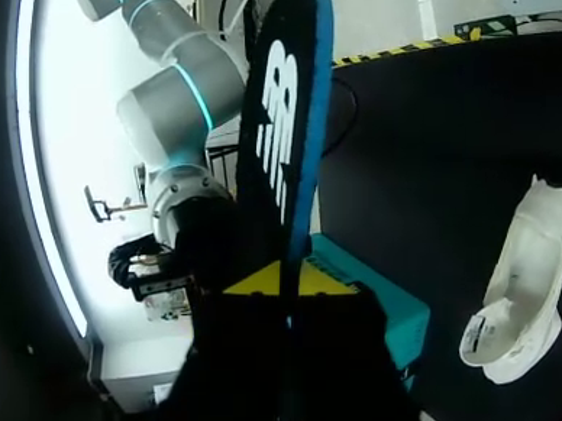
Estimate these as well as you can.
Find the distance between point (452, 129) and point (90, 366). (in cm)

approximately 374 centimetres

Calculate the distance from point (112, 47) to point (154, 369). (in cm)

approximately 337 centimetres

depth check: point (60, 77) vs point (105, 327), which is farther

point (105, 327)

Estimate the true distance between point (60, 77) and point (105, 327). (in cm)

approximately 288 centimetres

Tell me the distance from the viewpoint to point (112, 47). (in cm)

approximately 233 centimetres

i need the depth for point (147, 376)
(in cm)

approximately 269 centimetres

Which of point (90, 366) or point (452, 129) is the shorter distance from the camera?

point (452, 129)

